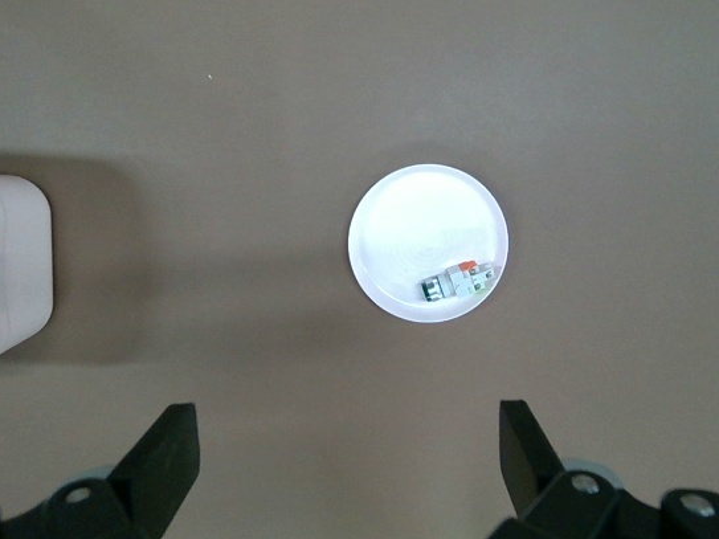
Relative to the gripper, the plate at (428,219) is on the right.
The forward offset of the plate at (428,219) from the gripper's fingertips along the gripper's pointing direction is 443 mm.
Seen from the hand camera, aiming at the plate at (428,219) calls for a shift up.
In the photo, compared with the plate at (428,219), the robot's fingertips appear lower.
